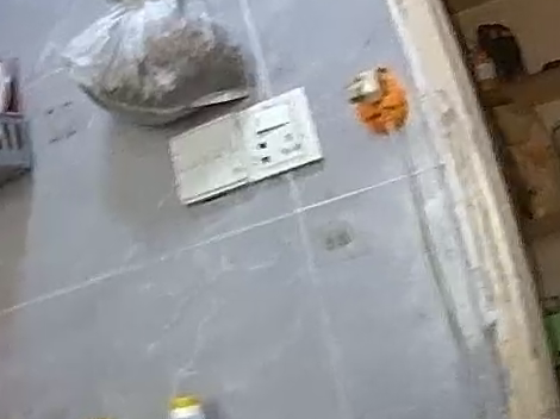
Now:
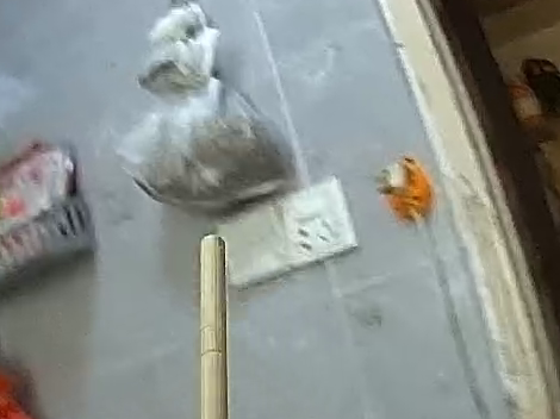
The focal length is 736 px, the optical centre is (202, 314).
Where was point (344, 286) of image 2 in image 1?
[307, 203]
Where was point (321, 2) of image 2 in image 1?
out of view
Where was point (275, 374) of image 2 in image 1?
[227, 300]
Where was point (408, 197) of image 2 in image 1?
[380, 106]
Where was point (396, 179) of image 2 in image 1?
[368, 87]
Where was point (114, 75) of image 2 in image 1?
out of view
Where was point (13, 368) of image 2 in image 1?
out of view
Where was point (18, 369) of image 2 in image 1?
out of view
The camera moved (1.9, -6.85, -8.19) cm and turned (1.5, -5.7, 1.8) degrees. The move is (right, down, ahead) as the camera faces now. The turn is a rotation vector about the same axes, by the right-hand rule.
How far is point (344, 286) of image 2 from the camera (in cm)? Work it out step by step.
Match in image 1: (307, 203)
Lens distortion: small
Without the rotation = (307, 203) rotated by (-1.5, 5.7, -1.8) degrees = (379, 216)
Parallax in y = 216 - 286 = -70 px
Pixels from centre = 216 - 314 = -98 px
Depth = (focal length · move down - pixels from centre · move ahead) / parallax = (736 · (-6.85) - (-98) · (-8.19)) / (-70) = (-5041.6 - 802.62) / (-70) = -5844.22 / (-70) = 83.5 cm
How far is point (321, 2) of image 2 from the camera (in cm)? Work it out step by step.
Match in image 1: out of view, so can't triangulate
Estimated depth ≈ 85.9 cm
